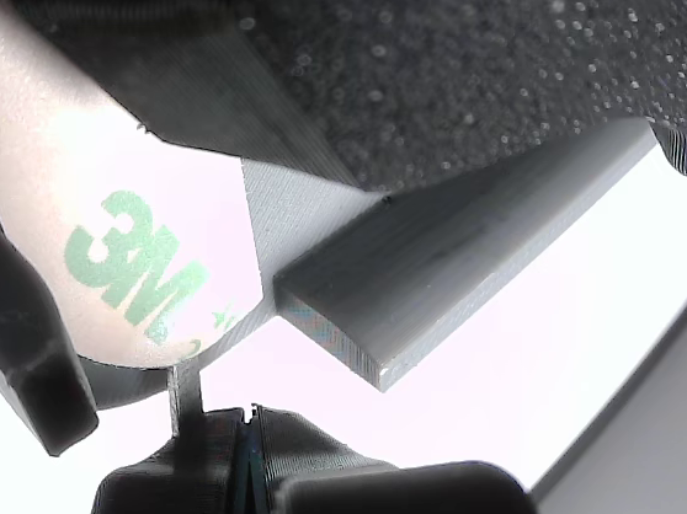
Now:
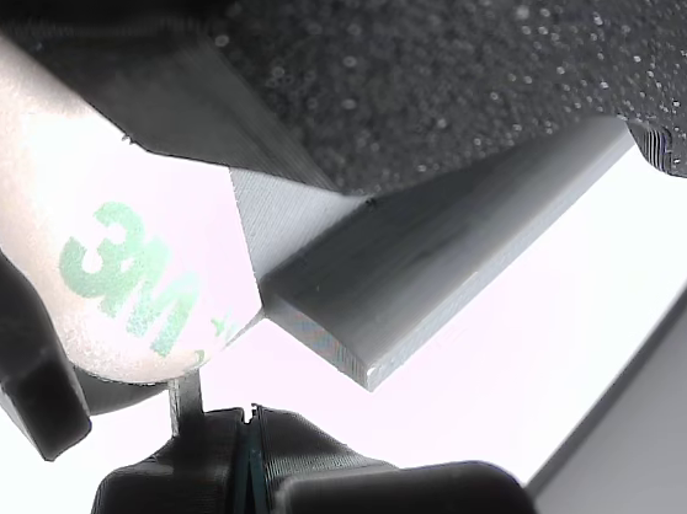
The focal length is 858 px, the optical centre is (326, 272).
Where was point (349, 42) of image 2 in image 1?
[379, 30]
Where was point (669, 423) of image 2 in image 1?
[673, 431]
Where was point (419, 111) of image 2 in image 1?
[446, 105]
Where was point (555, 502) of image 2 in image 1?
[558, 507]
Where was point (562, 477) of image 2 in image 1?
[565, 482]
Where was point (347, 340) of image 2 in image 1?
[361, 339]
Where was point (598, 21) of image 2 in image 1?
[633, 18]
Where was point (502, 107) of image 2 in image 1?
[531, 104]
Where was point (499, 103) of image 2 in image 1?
[528, 100]
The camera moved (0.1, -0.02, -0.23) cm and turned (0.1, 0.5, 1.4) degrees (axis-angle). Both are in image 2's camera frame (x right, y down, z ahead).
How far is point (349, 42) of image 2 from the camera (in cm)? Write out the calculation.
In image 1: (379, 30)
Lens distortion: too large to triangulate
Depth by eye ~ 5.3 cm
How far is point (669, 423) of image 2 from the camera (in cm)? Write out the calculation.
In image 1: (673, 431)
Lens distortion: too large to triangulate
Depth by eye ~ 70.9 cm
